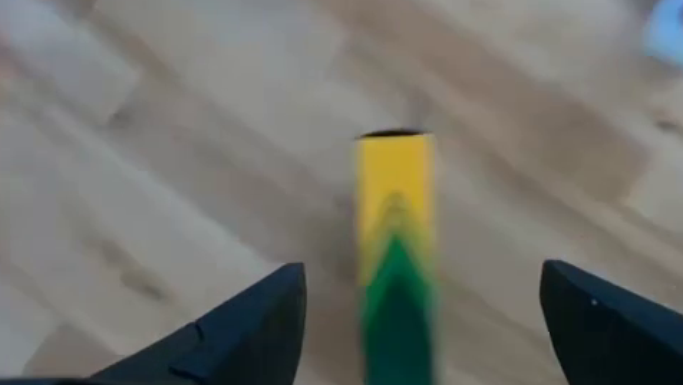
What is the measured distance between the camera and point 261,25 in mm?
273

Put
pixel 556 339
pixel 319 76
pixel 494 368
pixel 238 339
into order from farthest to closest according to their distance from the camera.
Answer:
pixel 319 76 > pixel 494 368 > pixel 556 339 > pixel 238 339

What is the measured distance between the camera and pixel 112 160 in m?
0.279

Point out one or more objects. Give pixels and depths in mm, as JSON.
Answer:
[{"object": "box", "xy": [395, 265], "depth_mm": 176}]

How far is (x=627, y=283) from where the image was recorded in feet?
0.767

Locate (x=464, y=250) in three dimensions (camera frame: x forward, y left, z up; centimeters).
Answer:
(24.8, -6.7, -3.2)

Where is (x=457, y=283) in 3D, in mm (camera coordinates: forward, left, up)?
(247, -63, -50)

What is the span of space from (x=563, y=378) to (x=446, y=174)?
0.412 ft

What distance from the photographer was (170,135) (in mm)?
275

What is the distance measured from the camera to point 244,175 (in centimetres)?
26.7

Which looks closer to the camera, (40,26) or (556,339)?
(556,339)

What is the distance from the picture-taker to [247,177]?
26.7 cm

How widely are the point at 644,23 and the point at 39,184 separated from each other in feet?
1.165

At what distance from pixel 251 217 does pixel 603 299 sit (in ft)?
0.689

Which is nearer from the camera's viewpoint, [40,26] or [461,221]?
[461,221]

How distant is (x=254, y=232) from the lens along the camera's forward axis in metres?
0.264

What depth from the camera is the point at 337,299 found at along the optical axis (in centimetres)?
25.5

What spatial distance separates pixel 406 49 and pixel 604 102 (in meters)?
0.113
